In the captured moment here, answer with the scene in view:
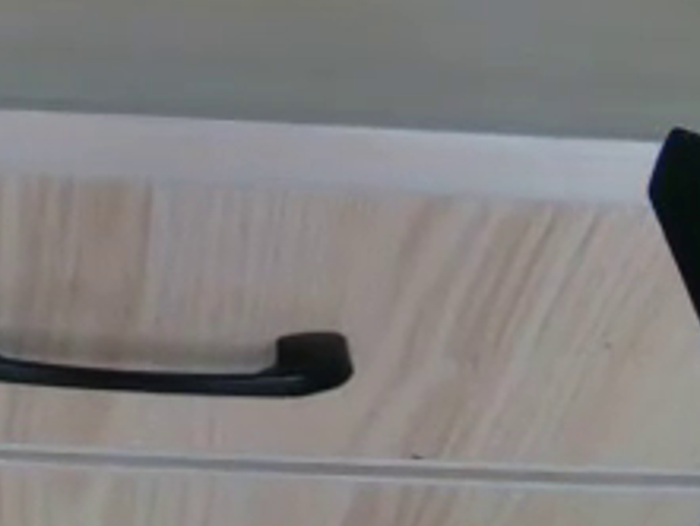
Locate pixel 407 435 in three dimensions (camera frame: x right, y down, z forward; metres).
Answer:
(0.017, 0.058, 0.362)

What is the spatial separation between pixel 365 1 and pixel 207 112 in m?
0.071

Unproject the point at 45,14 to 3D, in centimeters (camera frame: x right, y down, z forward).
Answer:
(-8.3, -6.7, 27.0)

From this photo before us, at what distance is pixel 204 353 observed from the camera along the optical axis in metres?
0.319

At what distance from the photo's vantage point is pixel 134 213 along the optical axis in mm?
271

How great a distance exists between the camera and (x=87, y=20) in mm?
271

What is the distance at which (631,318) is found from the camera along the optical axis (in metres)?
0.329

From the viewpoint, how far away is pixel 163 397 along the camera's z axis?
330 millimetres

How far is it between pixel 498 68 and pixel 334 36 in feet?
0.147

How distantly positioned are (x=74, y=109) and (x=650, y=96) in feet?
0.498

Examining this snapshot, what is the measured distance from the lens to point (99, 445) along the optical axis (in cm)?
34.4

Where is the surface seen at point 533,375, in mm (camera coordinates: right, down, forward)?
(56, 36, 346)

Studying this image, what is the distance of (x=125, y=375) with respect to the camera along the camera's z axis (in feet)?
0.987

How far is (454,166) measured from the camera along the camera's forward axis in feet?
0.886

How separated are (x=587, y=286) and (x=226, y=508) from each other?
0.153 metres

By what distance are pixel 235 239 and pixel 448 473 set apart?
0.470 ft

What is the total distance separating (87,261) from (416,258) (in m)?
0.092

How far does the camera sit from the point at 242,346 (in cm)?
31.8
